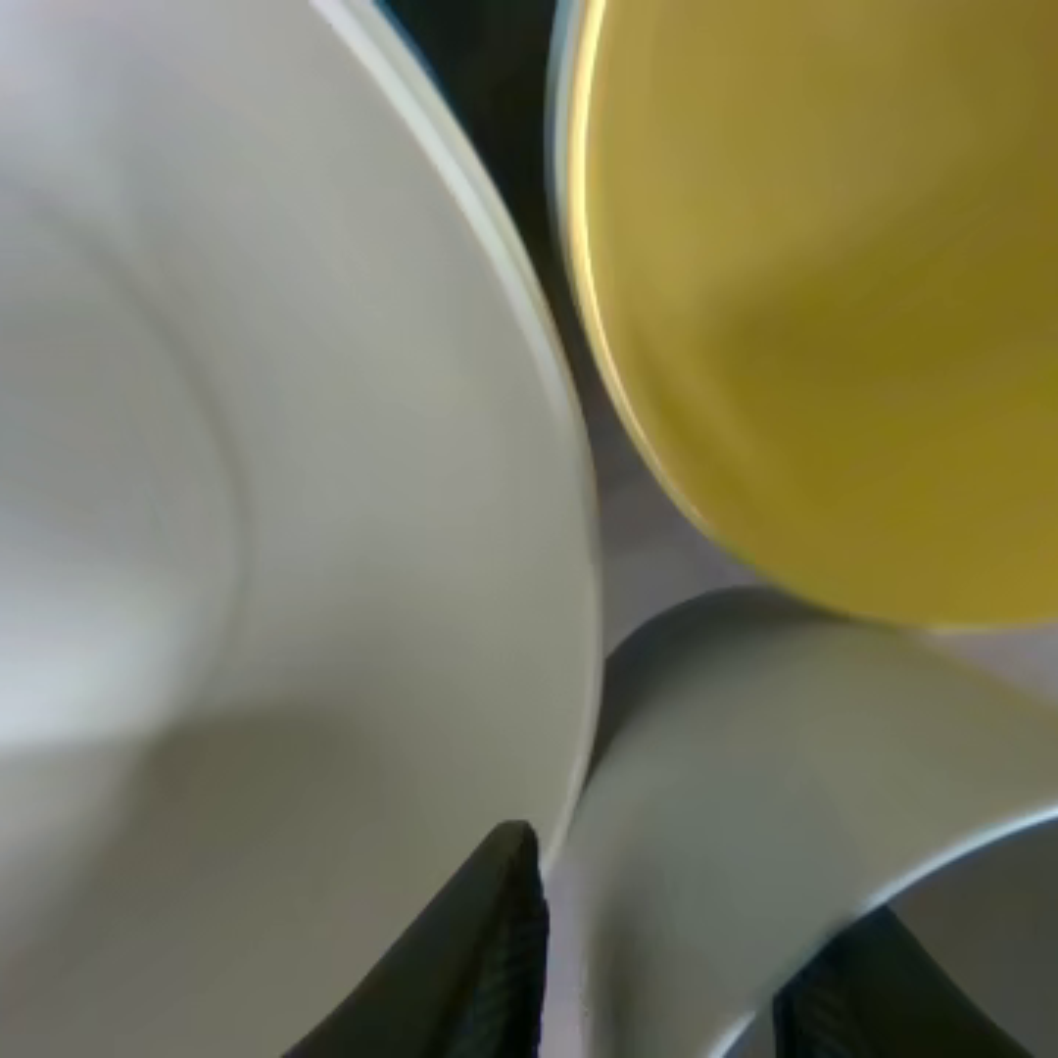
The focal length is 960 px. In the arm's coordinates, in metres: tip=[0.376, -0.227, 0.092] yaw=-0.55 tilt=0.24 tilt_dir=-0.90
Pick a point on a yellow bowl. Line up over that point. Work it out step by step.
Yellow bowl: pixel (1035, 265)
Going straight down, the gripper lands at: (609, 691)
Error right in the image: about 0.070 m
Error up in the image: about 0.041 m
Image right, in the arm's axes = (cos(yaw), sin(yaw)) = (cos(-0.55), sin(-0.55)) = (0.853, -0.523)
Image up, in the arm's axes = (-sin(yaw), cos(yaw)) = (0.523, 0.853)
Move = error right * image right + error up * image up = 0.070 * (0.853, -0.523) + 0.041 * (0.523, 0.853) = (0.081, -0.002) m
Target = tip + move = (0.376, -0.227) + (0.081, -0.002) = (0.457, -0.229) m
Distance to move = sqrt(0.081^2 + (-0.002)^2) = 0.081 m
Lined up before moving (within 0.02 m)? 0.081 >= 0.02, so no
